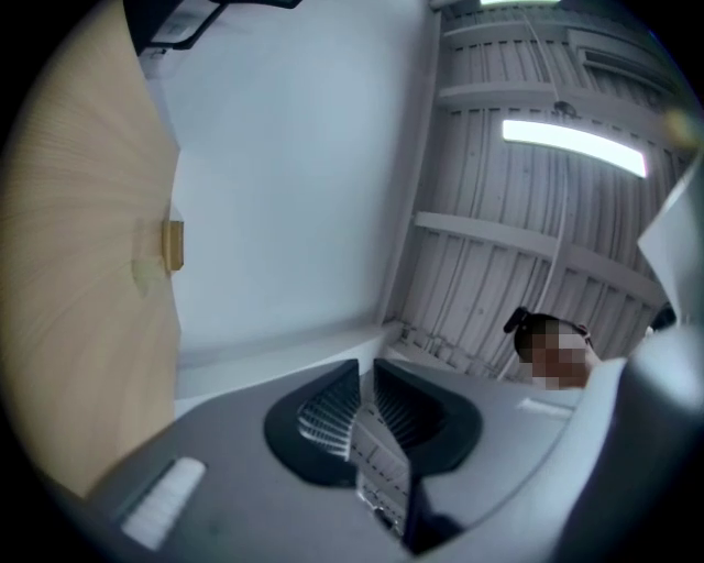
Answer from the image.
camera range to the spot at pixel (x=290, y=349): 1.16 metres
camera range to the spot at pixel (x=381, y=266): 1.62 metres
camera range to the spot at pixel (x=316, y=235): 1.06 metres
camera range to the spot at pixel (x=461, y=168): 1.40 metres
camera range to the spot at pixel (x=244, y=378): 0.80 metres
